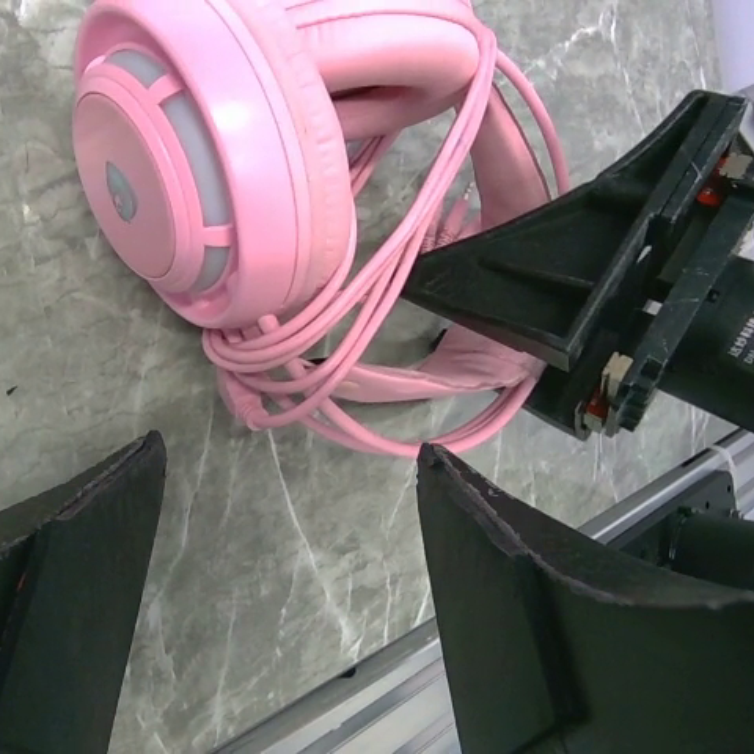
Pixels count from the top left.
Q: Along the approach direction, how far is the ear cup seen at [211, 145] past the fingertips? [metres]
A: 0.06 m
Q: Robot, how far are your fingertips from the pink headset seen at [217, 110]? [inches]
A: 3 in
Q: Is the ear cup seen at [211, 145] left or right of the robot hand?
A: left
